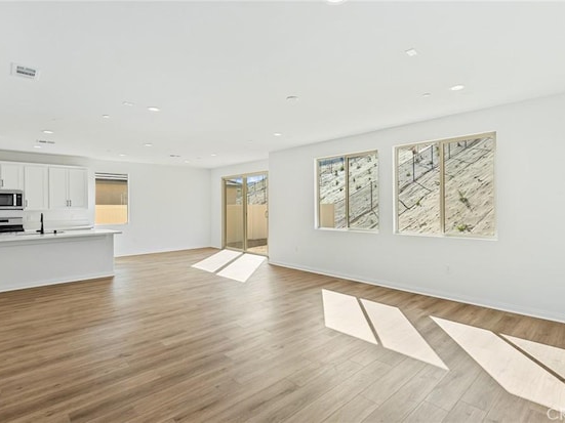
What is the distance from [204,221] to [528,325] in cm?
886

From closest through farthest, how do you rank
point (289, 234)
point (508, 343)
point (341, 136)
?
point (508, 343) → point (341, 136) → point (289, 234)

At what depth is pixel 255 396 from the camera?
2281 millimetres

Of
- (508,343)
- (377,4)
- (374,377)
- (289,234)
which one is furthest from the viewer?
(289,234)

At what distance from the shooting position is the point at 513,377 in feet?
8.21

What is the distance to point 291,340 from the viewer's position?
3.24 meters

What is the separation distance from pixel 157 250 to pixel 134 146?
3774 mm

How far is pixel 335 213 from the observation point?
6.40 metres

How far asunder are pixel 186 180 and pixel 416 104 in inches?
304

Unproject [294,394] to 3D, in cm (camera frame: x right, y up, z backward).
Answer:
(9, -134, -230)

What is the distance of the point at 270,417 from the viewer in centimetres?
206

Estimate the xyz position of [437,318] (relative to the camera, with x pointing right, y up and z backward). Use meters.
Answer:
(1.90, -1.31, -3.84)

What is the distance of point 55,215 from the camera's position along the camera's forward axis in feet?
25.4

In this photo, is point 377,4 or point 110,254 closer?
point 377,4

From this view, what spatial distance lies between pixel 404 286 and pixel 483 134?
255 cm

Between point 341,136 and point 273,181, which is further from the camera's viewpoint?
point 273,181

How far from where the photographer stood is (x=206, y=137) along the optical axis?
5.92 m

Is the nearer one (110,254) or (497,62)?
(497,62)

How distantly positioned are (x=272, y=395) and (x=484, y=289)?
3.47 m

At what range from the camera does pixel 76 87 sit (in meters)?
3.42

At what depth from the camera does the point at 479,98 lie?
3880mm

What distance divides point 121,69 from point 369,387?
3.51 m

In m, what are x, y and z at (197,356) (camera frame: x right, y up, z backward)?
(-0.78, -1.34, -2.89)
